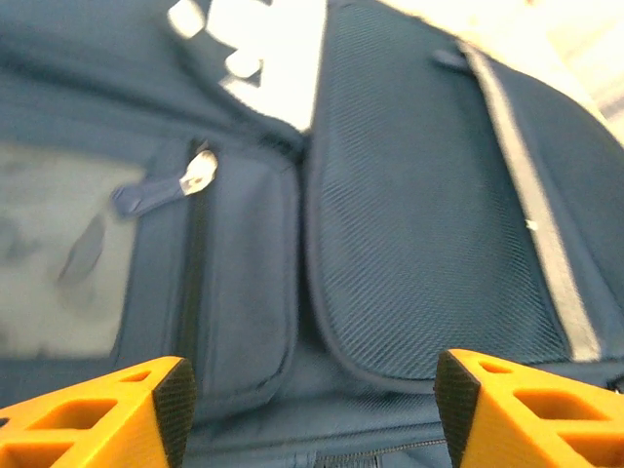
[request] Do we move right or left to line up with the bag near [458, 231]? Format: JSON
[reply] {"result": "right"}
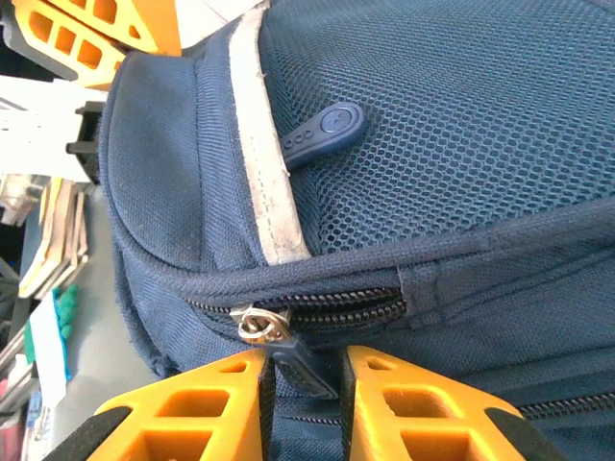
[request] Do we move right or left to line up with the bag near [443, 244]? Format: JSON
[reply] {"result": "right"}
